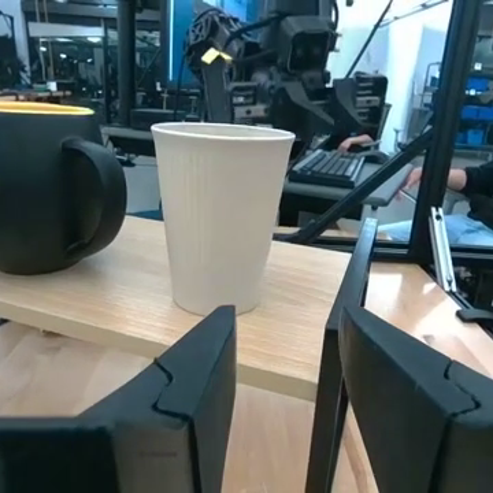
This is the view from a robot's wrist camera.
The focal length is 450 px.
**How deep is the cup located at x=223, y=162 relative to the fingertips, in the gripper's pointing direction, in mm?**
The along-axis distance from the fingertips to the cup located at x=223, y=162 works out to 127 mm.

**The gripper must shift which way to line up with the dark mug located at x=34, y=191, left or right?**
Relative to the gripper, the dark mug located at x=34, y=191 is on the left.

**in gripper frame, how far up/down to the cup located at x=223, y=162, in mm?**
The up/down move of the end effector in its own frame that lines it up with the cup located at x=223, y=162 is 21 mm up.

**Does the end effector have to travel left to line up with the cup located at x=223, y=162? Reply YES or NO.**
YES

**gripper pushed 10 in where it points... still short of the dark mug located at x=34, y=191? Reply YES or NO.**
NO

